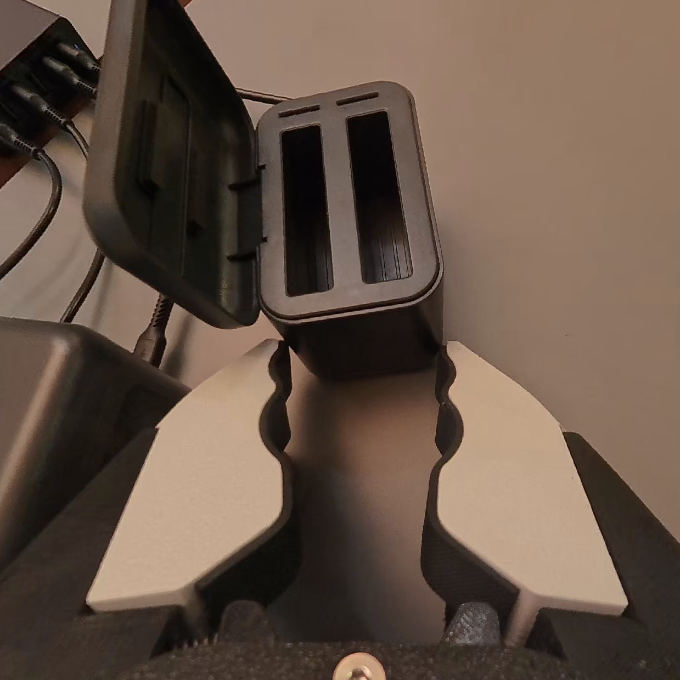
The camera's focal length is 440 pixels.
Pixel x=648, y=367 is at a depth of 0.134 m.
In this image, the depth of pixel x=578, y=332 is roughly 0.143 m.
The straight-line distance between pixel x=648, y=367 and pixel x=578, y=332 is 0.023 m.
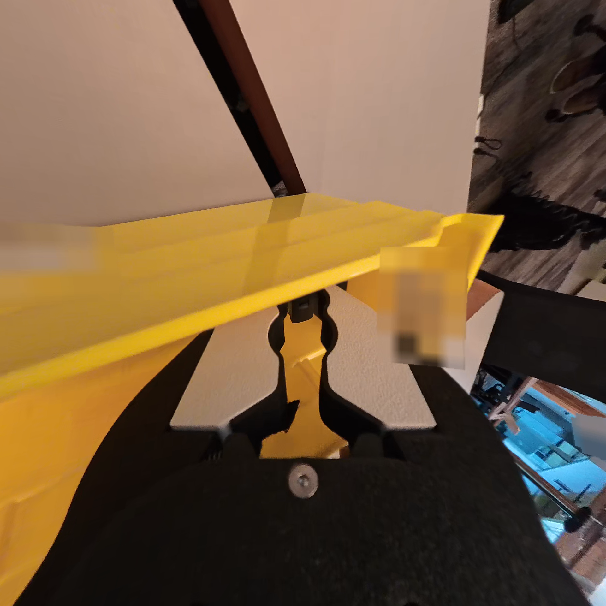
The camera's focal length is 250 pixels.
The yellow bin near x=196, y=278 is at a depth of 0.059 m.
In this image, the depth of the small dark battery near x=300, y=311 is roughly 0.129 m.
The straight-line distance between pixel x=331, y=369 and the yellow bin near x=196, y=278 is 0.047 m.
